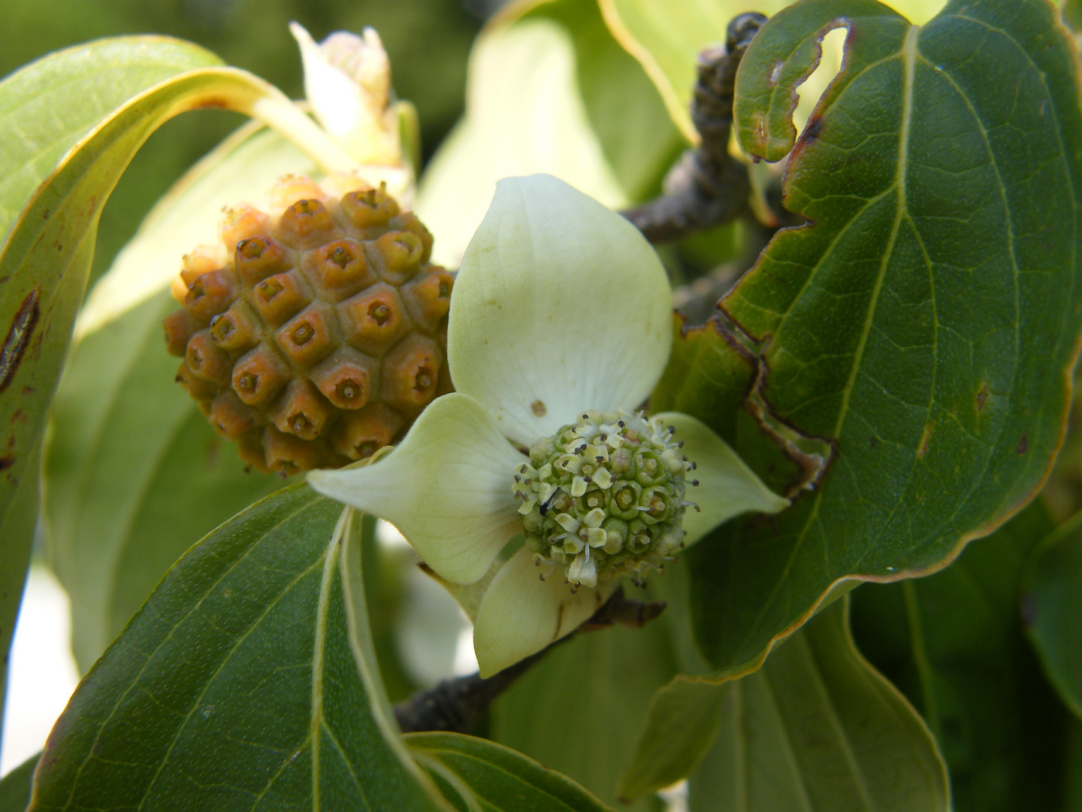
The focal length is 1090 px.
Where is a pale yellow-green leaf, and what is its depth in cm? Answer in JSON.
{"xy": [512, 132], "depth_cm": 11.0}
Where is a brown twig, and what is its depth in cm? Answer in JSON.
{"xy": [481, 693], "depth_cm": 7.6}
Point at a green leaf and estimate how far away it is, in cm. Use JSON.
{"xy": [139, 474], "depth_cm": 9.4}
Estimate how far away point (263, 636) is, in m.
0.061
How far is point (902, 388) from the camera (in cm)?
6.2
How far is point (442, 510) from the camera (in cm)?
6.1
